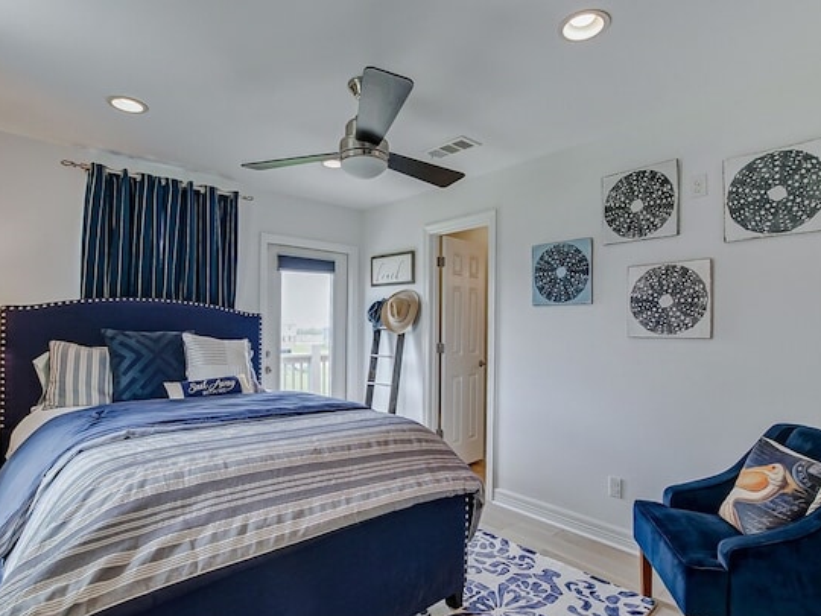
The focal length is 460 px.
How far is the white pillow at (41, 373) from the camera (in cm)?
283.2
